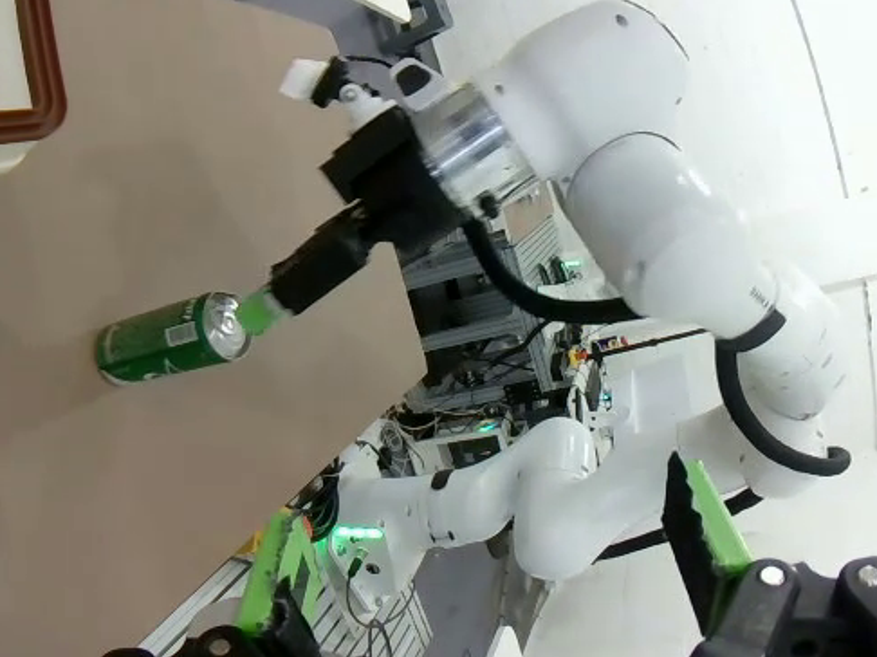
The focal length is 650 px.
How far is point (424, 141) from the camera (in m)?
0.40
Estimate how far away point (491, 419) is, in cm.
296.3
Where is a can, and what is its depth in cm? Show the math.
Position in the image: (166, 343)
Opposite edges: (162, 307), (179, 372)
Apparent size = √((179 − 162)² + (372 − 307)²) = 67 px
Physical size ≈ 5.0 cm
Depth = focal length × physical size / apparent size = 650 × 5.0 / 67 = 48.5 cm
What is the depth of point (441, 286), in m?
3.06
